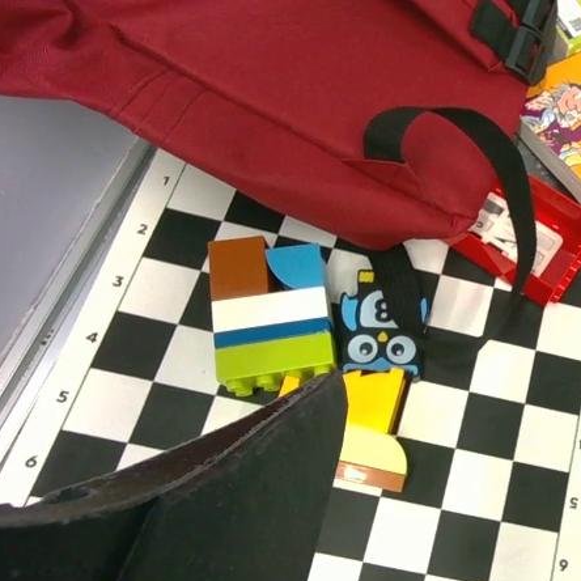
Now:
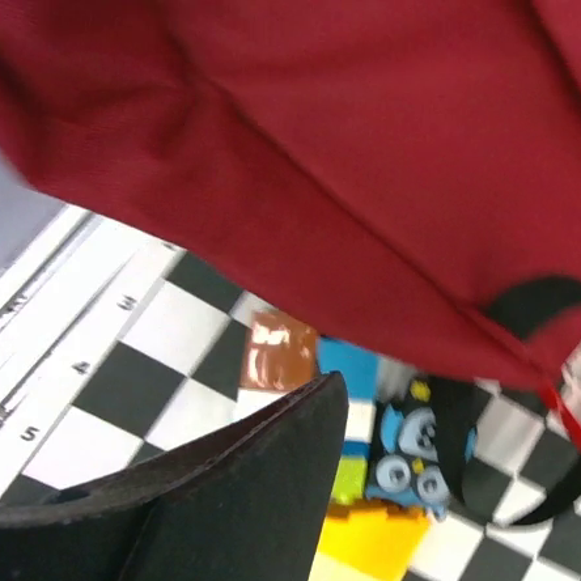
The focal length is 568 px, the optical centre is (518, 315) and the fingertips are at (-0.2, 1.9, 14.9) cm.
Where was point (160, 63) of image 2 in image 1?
out of view
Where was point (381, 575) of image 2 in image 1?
[373, 423]
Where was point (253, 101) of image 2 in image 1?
[132, 27]
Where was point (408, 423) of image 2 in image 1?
[364, 304]
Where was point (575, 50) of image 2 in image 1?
out of view
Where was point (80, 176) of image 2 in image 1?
[13, 74]
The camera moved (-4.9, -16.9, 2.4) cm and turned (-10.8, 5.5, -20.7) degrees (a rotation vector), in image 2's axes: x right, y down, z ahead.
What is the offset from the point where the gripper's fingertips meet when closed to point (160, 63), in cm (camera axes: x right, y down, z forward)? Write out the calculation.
In image 1: out of view, so can't triangulate
Depth ≈ 16.6 cm
Right of the camera ≈ -10.6 cm
Down from the camera ≈ -7.5 cm
Offset = (right, down, depth) − fingertips = (-10.6, -7.5, 16.6) − (-0.2, 1.9, 14.9) = (-10.4, -9.4, 1.7) cm
Between the fingers? no
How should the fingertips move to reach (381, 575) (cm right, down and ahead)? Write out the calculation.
In image 1: (373, 423)
Lens distortion: small
Corrected for the turn = (373, 423) rotated by (10.8, -5.5, 20.7) degrees = (305, 249)
Disparity in y = 249 − 575 = -326 px
Pixels from centre = 249 − 315 = -66 px
Depth = (focal length × move down − pixels from centre × move ahead) ÷ disparity = (568 × (-16.9) − (-66) × 2.4) ÷ (-326) = (-9599.2 − (-158.4)) ÷ (-326) = -9440.8 ÷ (-326) = 29.0 cm
Right of the camera = (x − centre x) × depth ÷ focal length = (381 − 518) × 29.0 ÷ 568 = -7.0 cm
Down from the camera = (y − centre y) × depth ÷ focal length = (575 − 315) × 29.0 ÷ 568 = 13.3 cm
Offset = (right, down, depth) − fingertips = (-7.0, 13.3, 29.0) − (-0.2, 1.9, 14.9) = (-6.8, 11.4, 14.1) cm
Between the fingers? no
